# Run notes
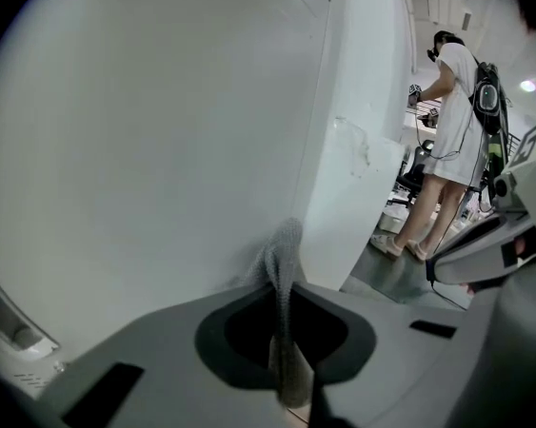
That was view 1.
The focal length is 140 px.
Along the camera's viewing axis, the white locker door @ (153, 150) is 45 millimeters out.
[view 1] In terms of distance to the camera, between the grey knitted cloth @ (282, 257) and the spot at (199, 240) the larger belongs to the grey knitted cloth @ (282, 257).
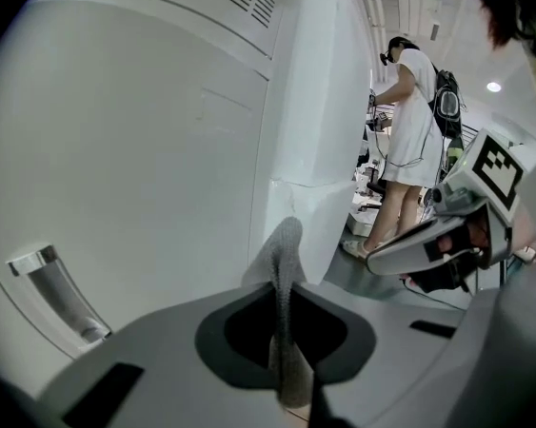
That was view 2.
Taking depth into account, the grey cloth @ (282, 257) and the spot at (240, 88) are 166 millimeters apart.
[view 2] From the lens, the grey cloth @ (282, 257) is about 101 millimeters away.
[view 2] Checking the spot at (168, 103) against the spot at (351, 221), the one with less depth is the spot at (168, 103).
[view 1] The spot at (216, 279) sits 98 millimeters from the camera.
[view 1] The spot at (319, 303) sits 66 millimeters from the camera.
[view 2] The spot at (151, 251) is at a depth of 103 millimeters.
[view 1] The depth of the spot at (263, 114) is 73 millimeters.
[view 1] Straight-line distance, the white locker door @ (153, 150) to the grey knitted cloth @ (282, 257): 96 millimeters.
